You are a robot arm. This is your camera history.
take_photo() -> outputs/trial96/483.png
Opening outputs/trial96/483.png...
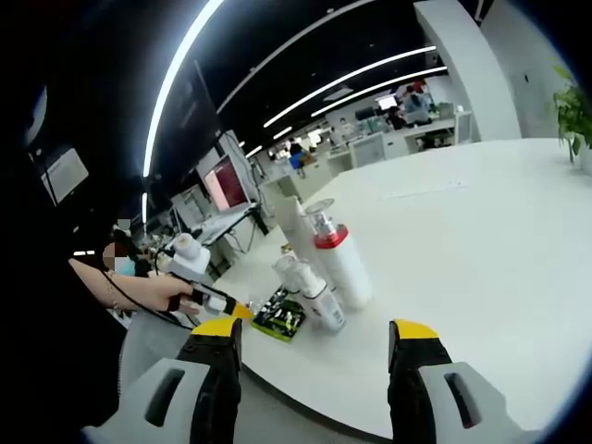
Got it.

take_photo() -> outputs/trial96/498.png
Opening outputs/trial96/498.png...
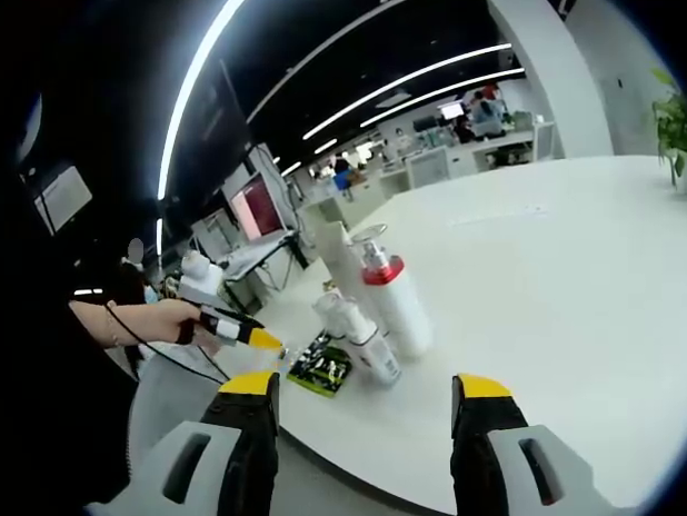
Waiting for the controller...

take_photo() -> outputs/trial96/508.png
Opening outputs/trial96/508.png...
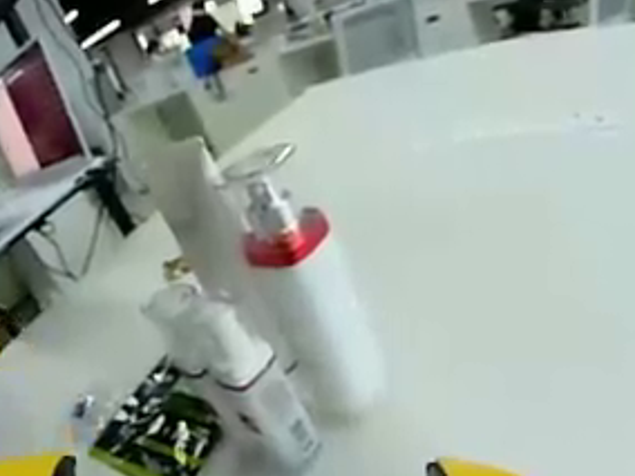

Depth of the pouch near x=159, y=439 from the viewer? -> Looks like 30.7cm.
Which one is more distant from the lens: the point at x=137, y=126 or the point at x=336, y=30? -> The point at x=137, y=126 is more distant.
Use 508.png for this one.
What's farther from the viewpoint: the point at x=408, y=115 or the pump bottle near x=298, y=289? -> My answer is the point at x=408, y=115.
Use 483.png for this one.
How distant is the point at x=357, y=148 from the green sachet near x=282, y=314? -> Just about 178.0cm.
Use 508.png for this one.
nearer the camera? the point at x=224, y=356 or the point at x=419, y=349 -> The point at x=224, y=356, it seems.
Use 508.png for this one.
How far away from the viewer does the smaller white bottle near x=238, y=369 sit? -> Its depth is about 21.5cm.
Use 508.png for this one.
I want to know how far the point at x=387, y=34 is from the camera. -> About 187.0cm.
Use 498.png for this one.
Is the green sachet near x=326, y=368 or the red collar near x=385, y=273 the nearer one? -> That would be the red collar.
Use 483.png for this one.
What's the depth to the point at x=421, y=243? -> The point at x=421, y=243 sits about 32.9cm away.
